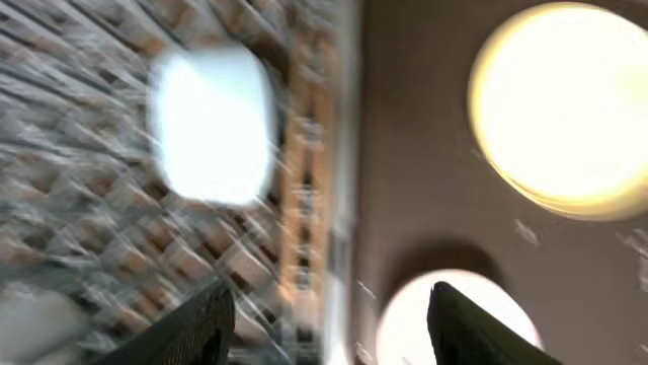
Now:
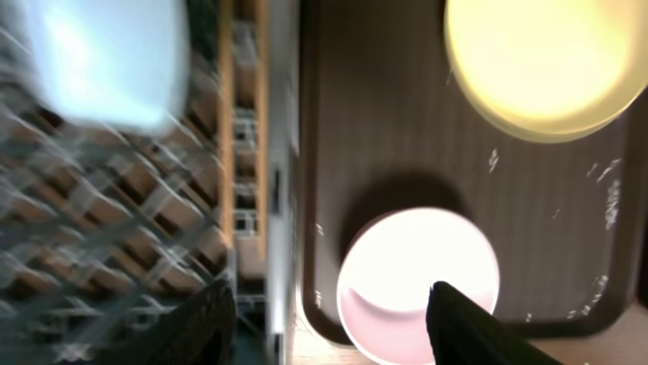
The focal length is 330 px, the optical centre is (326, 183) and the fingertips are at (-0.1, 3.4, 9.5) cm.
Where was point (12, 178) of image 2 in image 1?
[128, 235]
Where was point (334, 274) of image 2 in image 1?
[375, 326]
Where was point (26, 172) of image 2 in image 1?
[137, 230]
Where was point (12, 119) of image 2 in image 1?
[135, 190]
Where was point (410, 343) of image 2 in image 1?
out of view
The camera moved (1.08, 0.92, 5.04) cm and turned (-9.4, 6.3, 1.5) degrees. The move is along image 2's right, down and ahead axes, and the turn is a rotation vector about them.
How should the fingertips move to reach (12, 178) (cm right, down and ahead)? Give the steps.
Same point in image 1: (128, 235)
Lens distortion: small
Corrected for the turn = (128, 235) rotated by (9.4, -6.3, -1.5) degrees = (79, 188)
Shift in x = 79 - 12 = 67 px
Pixels from centre = 79 - 326 = -247 px
Depth = (focal length * move right - pixels from centre * move ahead) / shift = (330 * 1.08 - (-247) * 5.04) / 67 = (356.4 - (-1244.88)) / 67 = 1601.28 / 67 = 23.9 cm
Right of the camera ~ -23.0 cm
Down from the camera ~ -0.3 cm
Offset = (right, down, depth) - fingertips = (-23.0, -0.3, 23.9) - (-0.1, 3.4, 9.5) = (-22.9, -3.7, 14.4) cm
If I closed now, would that point be between the fingertips? no
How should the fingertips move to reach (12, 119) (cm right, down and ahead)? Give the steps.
Same point in image 1: (135, 190)
Lens distortion: small
Corrected for the turn = (135, 190) rotated by (9.4, -6.3, -1.5) degrees = (80, 140)
Shift in x = 80 - 12 = 68 px
Pixels from centre = 80 - 326 = -246 px
Depth = (focal length * move right - pixels from centre * move ahead) / shift = (330 * 1.08 - (-246) * 5.04) / 68 = (356.4 - (-1239.84)) / 68 = 1596.24 / 68 = 23.5 cm
Right of the camera ~ -22.6 cm
Down from the camera ~ -4.6 cm
Offset = (right, down, depth) - fingertips = (-22.6, -4.6, 23.5) - (-0.1, 3.4, 9.5) = (-22.5, -8.0, 14.0) cm
If I closed now, would that point be between the fingertips? no
